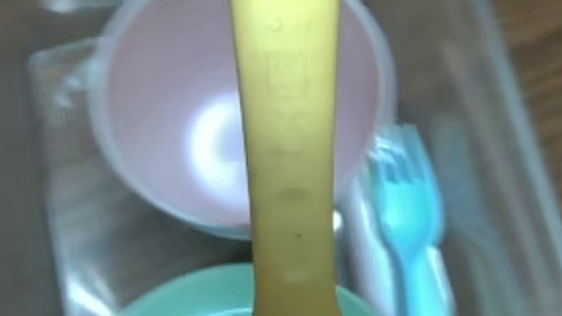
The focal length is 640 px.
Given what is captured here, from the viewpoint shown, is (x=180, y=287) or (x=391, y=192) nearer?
(x=180, y=287)

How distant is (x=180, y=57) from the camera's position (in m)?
0.173

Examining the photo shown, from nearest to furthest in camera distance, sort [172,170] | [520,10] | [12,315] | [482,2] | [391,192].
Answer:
[172,170], [482,2], [12,315], [391,192], [520,10]

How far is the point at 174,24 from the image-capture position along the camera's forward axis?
0.173m

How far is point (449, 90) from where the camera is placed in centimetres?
20.6

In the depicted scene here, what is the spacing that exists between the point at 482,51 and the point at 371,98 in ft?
0.152

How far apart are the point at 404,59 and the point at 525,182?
0.105 metres

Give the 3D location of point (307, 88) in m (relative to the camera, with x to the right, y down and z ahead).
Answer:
(0.003, -0.008, 0.071)

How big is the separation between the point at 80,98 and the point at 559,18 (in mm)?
230

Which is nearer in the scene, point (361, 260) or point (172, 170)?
point (172, 170)

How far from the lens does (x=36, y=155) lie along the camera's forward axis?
0.945ft

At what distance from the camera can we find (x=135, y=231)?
281mm

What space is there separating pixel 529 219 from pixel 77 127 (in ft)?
0.653

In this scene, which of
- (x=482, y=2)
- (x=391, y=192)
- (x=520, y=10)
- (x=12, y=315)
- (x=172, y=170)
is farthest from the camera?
(x=520, y=10)

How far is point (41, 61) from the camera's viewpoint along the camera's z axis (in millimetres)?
294

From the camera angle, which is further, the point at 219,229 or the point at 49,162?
the point at 49,162

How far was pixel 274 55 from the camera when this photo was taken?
0.225ft

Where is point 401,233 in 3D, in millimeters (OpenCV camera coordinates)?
(51, 32, 268)

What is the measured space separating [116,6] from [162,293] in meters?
0.134

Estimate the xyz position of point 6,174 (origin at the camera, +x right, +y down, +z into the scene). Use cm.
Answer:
(-10.9, 0.7, 25.9)

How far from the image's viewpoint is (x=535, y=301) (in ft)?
0.596

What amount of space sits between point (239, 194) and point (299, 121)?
0.096 m

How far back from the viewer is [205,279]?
0.681ft
